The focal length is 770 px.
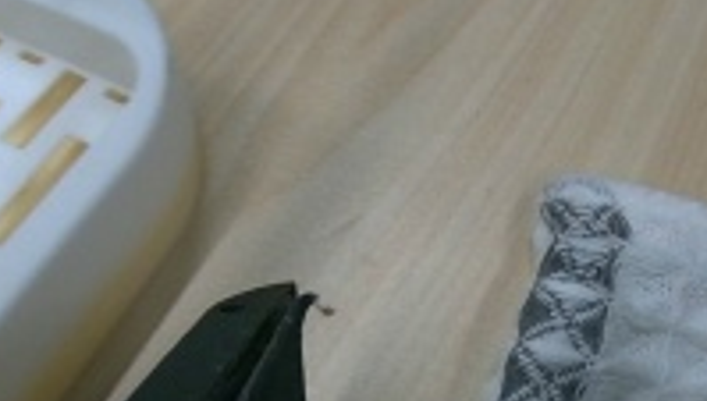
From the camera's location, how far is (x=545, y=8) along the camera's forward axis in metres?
0.166

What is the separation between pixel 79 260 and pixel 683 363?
3.71 inches

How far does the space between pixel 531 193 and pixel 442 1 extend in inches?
1.99

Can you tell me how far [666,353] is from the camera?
120 mm

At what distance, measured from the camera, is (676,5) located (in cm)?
16.6

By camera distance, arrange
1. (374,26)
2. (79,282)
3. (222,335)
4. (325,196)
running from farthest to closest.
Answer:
(374,26)
(325,196)
(79,282)
(222,335)

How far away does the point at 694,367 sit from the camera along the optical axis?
0.389 feet

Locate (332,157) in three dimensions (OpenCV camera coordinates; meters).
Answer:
(-0.003, -0.008, 0.148)

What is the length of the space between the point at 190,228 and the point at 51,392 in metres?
0.035

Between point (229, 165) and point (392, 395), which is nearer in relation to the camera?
point (392, 395)

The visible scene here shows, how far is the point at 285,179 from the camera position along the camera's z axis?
146mm

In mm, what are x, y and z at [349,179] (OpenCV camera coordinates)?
(0, -4, 146)

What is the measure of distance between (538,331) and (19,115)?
3.70 inches

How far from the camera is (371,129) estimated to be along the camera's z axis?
0.496ft

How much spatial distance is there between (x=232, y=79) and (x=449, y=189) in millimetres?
49

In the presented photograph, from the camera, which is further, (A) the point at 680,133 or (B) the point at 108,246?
(A) the point at 680,133

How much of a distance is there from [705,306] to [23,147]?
117 mm

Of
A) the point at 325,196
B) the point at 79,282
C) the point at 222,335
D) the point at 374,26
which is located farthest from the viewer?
the point at 374,26

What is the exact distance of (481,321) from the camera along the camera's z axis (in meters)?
0.129

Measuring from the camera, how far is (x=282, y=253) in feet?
0.453

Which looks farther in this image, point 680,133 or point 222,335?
point 680,133

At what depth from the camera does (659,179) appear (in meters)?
0.142

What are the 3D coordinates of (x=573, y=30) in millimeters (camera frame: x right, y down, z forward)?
(47, -36, 163)
